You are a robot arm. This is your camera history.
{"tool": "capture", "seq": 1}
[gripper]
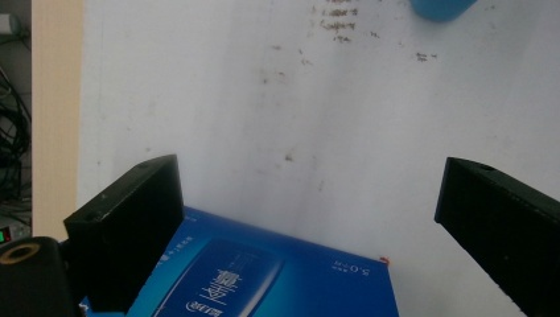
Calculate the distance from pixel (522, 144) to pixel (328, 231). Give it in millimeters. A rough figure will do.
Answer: approx. 179 mm
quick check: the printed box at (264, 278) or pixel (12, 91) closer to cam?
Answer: the printed box at (264, 278)
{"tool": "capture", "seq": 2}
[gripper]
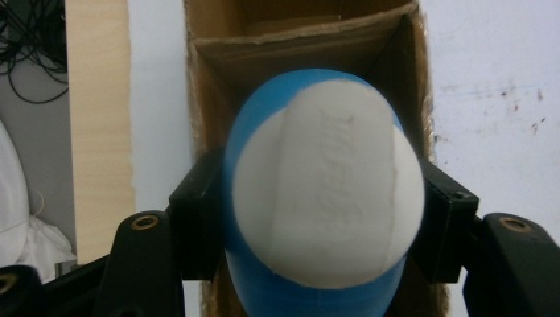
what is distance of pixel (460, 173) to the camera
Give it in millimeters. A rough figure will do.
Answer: approx. 266 mm
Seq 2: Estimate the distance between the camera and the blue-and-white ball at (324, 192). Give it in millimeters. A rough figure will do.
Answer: approx. 63 mm
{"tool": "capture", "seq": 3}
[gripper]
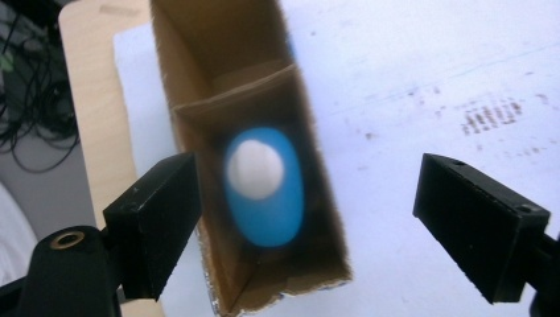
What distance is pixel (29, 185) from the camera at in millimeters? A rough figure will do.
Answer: approx. 1130 mm
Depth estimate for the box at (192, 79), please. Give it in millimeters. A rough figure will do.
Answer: approx. 284 mm
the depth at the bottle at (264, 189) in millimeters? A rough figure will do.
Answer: approx. 169 mm
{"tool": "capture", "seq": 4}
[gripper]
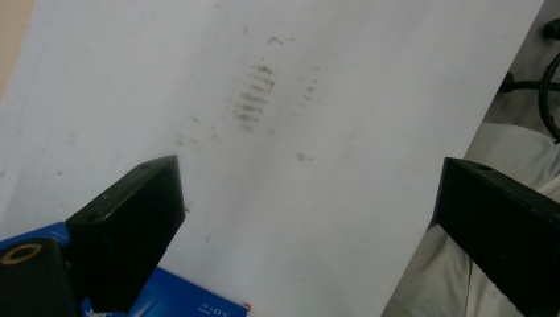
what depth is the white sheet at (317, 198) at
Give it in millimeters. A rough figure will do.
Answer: approx. 322 mm
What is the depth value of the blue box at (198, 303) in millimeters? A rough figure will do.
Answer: approx. 307 mm
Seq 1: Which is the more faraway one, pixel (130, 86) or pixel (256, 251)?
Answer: pixel (130, 86)
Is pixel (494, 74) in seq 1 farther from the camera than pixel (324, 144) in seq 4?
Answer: no
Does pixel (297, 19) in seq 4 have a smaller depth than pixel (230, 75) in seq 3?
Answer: yes
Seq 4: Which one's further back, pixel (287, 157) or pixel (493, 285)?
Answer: pixel (493, 285)
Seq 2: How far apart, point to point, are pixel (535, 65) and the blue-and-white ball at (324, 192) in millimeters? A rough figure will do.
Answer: approx. 322 mm
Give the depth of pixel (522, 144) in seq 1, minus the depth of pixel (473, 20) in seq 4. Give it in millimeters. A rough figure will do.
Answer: -66 mm
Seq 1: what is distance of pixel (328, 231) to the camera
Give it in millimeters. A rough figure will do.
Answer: approx. 279 mm
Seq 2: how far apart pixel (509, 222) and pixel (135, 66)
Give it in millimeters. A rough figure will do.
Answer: approx. 339 mm
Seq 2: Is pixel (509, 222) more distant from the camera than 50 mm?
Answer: yes
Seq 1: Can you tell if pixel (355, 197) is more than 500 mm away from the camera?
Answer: no
